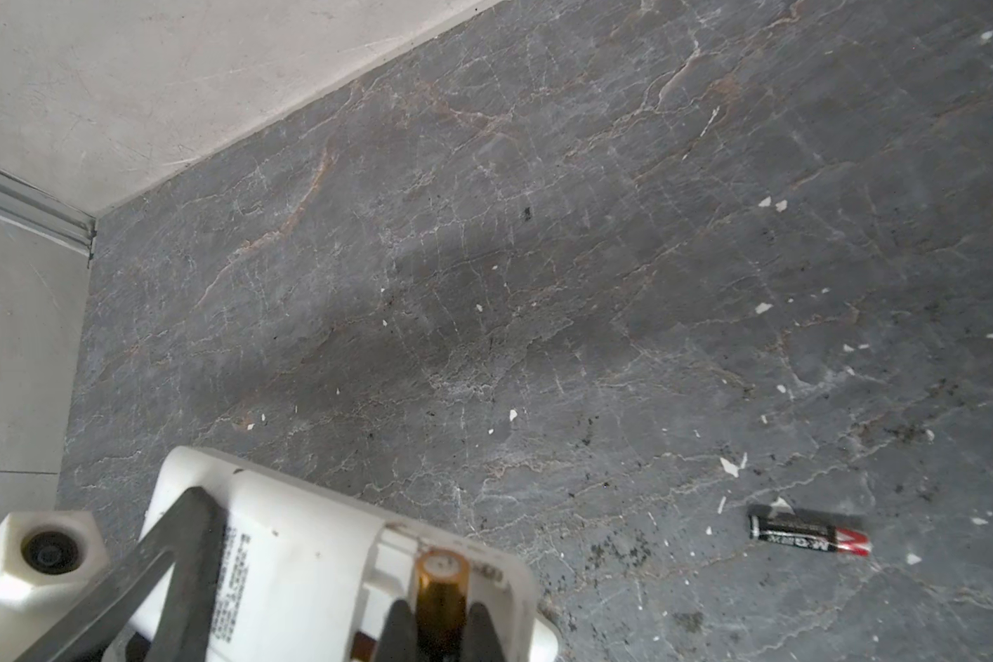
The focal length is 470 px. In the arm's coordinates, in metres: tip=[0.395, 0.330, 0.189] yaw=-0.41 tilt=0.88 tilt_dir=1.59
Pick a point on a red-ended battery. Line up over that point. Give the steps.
Red-ended battery: at (779, 527)
Where the gripper would land: (439, 624)
Offset right in the image ~ 0.082 m
Offset up in the image ~ 0.014 m
Image right, in the arm's axes = (cos(yaw), sin(yaw)) = (cos(-0.41), sin(-0.41)) = (0.917, -0.399)
Image up, in the arm's axes = (-sin(yaw), cos(yaw)) = (0.399, 0.917)
Move = offset right * image right + offset up * image up = 0.082 * (0.917, -0.399) + 0.014 * (0.399, 0.917) = (0.081, -0.020) m
Goal = tip + move = (0.395, 0.330) + (0.081, -0.020) = (0.476, 0.310) m
Length of the move = sqrt(0.081**2 + (-0.020)**2) = 0.083 m
Lined up before the move (within 0.02 m)? 0.083 >= 0.02, so no
